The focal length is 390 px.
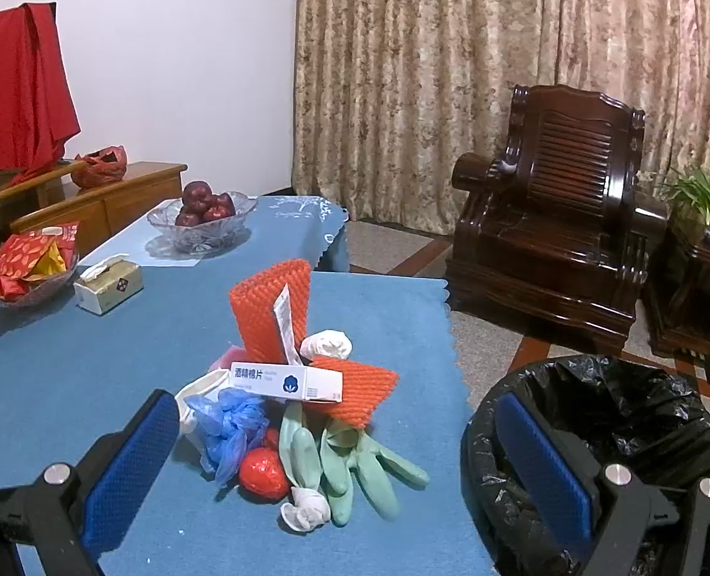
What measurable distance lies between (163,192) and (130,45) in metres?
0.855

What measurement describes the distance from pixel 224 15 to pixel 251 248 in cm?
191.4

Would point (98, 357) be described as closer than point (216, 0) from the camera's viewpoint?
Yes

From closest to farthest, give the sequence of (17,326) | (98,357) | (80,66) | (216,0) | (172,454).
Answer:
(172,454), (98,357), (17,326), (80,66), (216,0)

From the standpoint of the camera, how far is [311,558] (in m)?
0.266

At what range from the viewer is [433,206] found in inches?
93.08

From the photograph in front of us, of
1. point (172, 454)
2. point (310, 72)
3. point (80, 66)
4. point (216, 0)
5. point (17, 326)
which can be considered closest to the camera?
point (172, 454)

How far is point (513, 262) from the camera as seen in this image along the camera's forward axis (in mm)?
1356

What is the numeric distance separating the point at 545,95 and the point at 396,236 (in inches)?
48.11

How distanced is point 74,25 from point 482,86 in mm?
2144

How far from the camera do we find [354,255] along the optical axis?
2.111m

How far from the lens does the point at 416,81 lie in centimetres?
209.4

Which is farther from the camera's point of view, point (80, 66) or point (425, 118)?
point (425, 118)

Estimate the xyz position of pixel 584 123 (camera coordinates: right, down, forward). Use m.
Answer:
(1.129, -0.803, 1.528)

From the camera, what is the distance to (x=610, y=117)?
1.437 meters

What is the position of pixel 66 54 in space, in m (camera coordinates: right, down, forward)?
(-1.287, -1.062, 1.133)

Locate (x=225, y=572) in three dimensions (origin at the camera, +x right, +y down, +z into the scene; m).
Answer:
(-0.105, 0.239, 0.245)

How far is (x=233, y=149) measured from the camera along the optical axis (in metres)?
2.252

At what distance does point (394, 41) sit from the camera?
202.8 cm

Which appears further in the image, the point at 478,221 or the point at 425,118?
the point at 425,118

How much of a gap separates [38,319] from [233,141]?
195.3 cm

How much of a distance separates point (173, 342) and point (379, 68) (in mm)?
2232

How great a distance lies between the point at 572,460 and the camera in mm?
73
